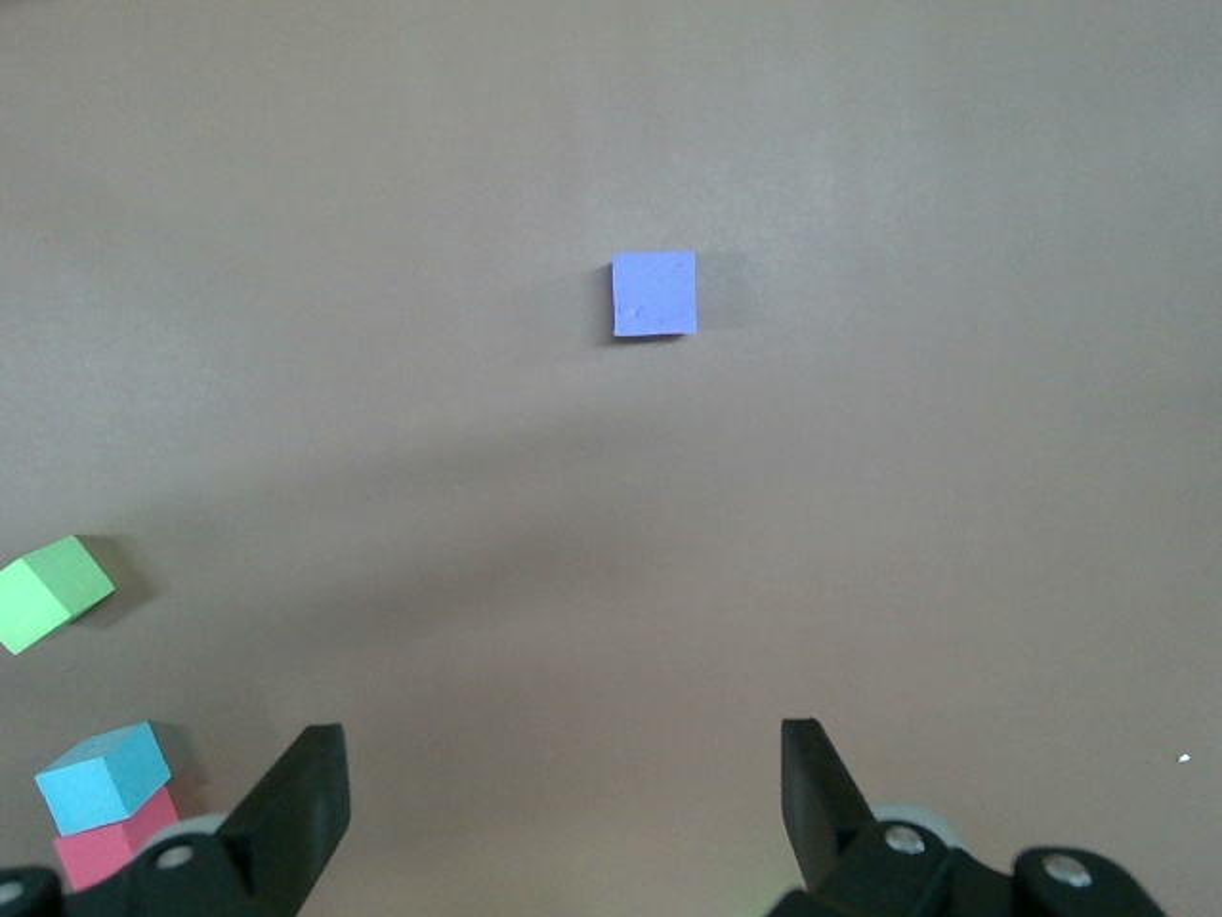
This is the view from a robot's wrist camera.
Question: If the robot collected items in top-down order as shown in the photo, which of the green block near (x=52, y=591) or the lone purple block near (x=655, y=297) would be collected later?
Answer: the green block

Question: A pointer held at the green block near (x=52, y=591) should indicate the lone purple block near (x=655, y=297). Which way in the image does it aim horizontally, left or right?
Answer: right

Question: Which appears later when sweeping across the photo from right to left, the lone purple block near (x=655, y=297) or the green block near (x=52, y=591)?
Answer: the green block

